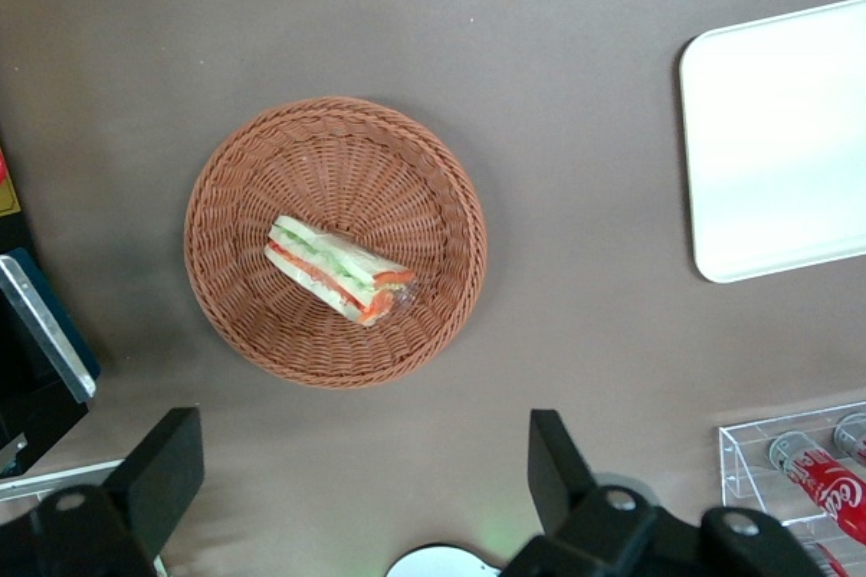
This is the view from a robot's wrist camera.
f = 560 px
Tool tip moves 14 centimetres along its heading. Still short of the sandwich afterwards? Write 1 for yes and 0 for no.
Answer: 1
Along the hand's own axes, what displacement gets it to the reddish-brown wicker basket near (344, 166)? Say it as you would aloud.
Answer: Left: five centimetres, up: six centimetres, forward: forty-one centimetres
What's the sideways correction so the jaws line up with the sandwich? Say it as you would aloud.
Answer: Left: four centimetres
